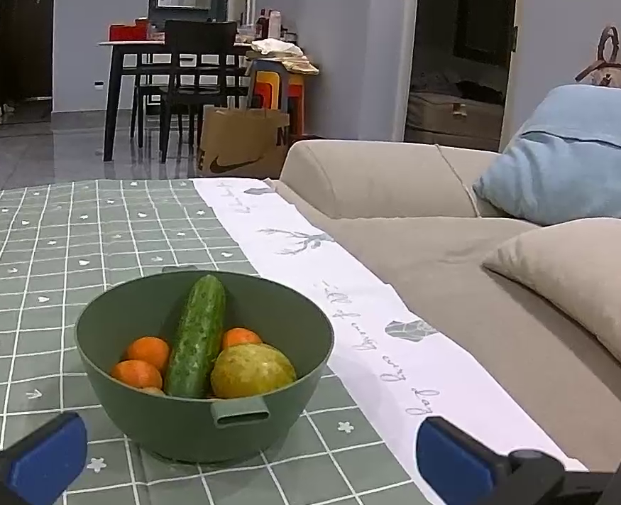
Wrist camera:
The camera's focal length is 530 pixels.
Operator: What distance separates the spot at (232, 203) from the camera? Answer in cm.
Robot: 96.8
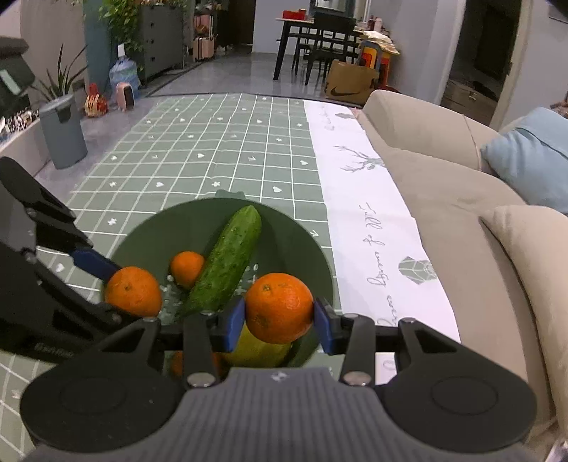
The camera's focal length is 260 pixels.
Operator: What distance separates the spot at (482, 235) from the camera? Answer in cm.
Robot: 38.6
